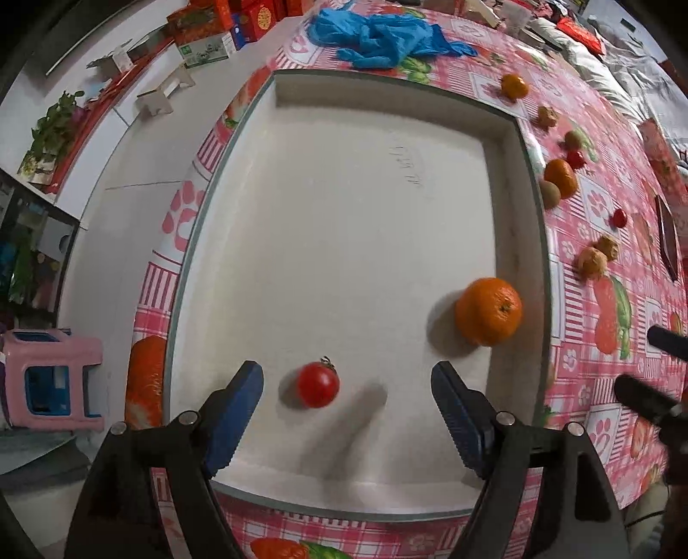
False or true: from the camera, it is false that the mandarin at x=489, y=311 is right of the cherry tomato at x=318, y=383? false
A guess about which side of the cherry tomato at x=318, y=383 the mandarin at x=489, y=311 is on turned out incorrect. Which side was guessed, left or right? left
